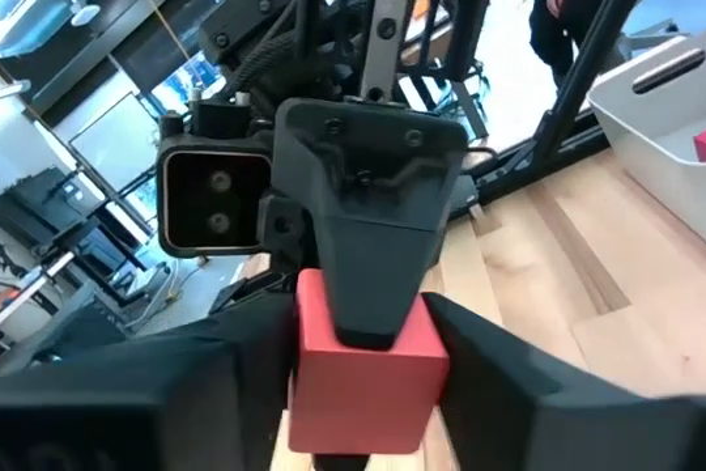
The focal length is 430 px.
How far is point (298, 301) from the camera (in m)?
0.101
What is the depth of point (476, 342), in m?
0.076
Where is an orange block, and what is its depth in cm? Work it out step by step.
Pixel: (368, 391)
Edge pixels: (299, 360), (447, 368)
Size in the image = √((447 - 299)² + (368 - 360)²) = 148 px
Actual size ≈ 3.0 cm
Distance = focal length · actual size / size in the image = 430 · 3.0 / 148 = 8.7 cm
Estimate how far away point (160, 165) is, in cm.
16.5
